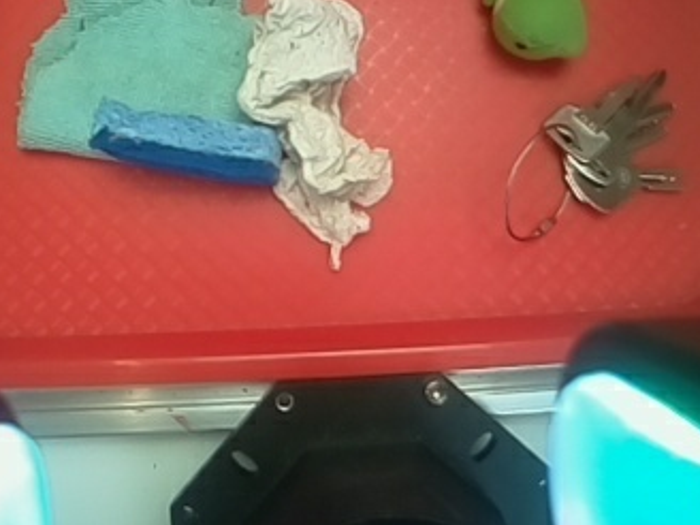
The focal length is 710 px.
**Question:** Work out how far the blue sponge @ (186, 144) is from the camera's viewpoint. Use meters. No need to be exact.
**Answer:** 0.26

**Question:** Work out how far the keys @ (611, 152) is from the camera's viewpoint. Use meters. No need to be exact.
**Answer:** 0.29

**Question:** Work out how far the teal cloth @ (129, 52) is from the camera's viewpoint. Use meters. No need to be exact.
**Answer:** 0.29

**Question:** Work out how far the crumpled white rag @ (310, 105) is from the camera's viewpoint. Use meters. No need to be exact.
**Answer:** 0.27

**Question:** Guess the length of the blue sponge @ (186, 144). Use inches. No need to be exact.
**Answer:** 3

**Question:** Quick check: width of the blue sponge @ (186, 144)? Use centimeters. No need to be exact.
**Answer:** 2

